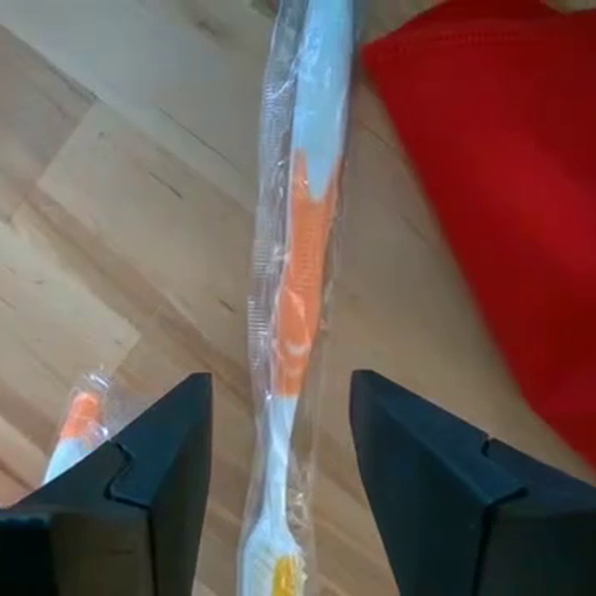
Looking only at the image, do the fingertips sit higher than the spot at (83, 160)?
No.
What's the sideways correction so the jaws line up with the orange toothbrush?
Taken left-right from the claw, the orange toothbrush is located 0.2 inches right.
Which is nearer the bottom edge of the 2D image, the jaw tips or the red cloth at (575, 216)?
The jaw tips are closer to the bottom edge than the red cloth at (575, 216).
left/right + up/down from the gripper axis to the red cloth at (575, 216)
The sideways and vertical offset from the gripper's axis to the red cloth at (575, 216) is 2.6 inches right and 1.2 inches up.
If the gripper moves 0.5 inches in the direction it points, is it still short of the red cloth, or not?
Yes.
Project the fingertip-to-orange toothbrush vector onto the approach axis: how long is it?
The orange toothbrush lies ahead of the gripper tips, along the gripper axis, by 1.3 inches.
